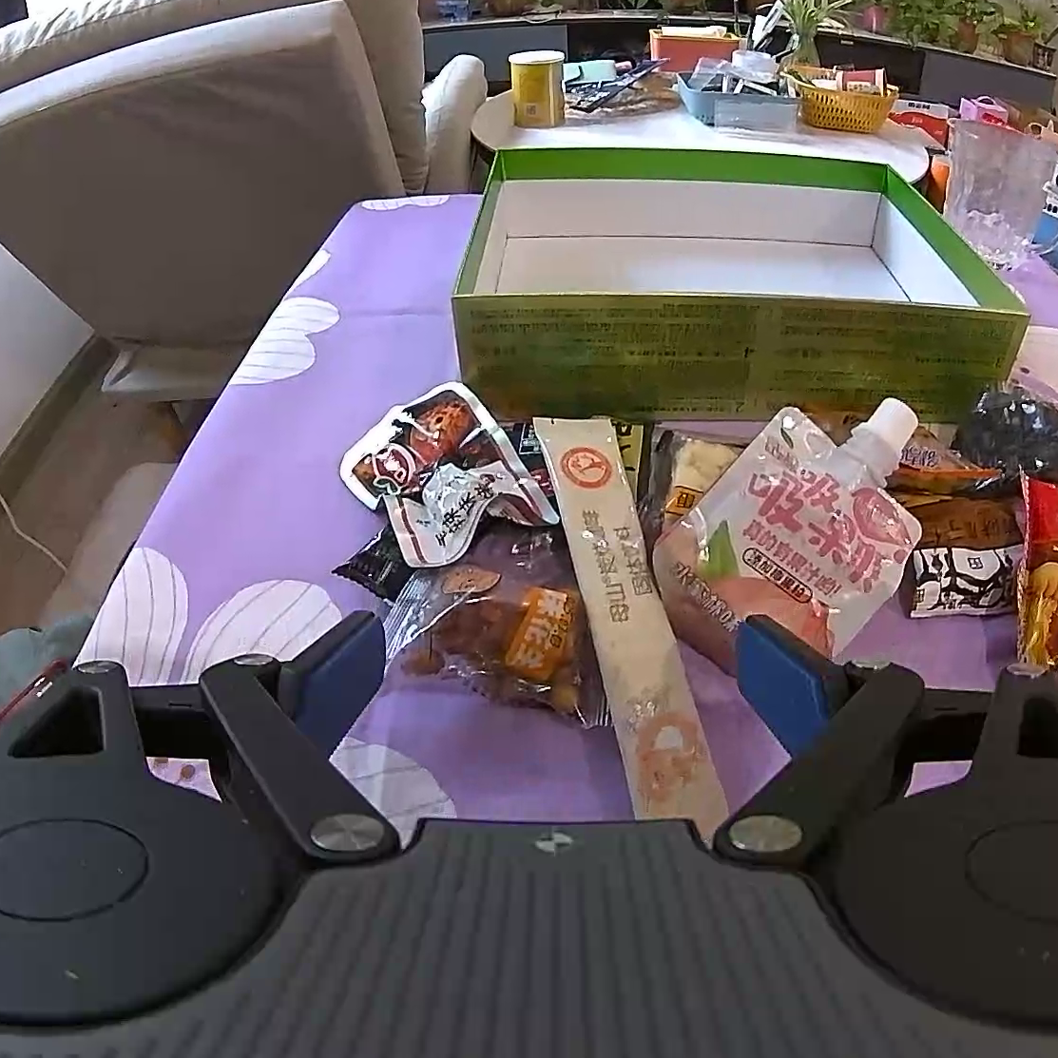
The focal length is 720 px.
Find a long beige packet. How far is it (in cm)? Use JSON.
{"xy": [667, 763], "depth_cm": 19.5}
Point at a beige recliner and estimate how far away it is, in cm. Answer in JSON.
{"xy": [165, 145], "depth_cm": 60.0}
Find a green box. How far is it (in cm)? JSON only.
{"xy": [699, 236], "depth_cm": 47.6}
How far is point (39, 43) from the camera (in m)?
0.526
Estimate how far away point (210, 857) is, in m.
0.052
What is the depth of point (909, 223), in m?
0.406
